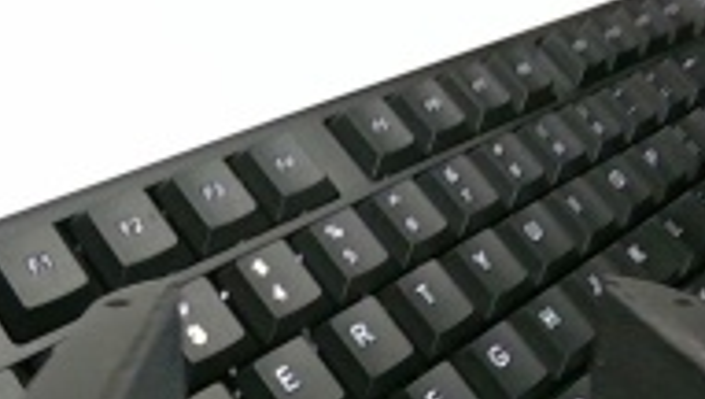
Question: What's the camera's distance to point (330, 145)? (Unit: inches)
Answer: Around 7.3 in

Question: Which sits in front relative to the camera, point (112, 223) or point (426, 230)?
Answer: Point (112, 223)

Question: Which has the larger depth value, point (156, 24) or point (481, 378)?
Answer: Point (156, 24)

